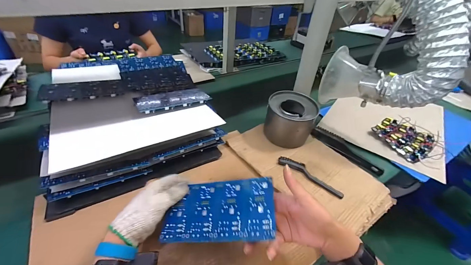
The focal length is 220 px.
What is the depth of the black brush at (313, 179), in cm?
55.4
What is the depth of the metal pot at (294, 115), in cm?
64.2
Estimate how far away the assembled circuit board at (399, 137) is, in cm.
69.5
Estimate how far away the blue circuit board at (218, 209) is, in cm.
36.9
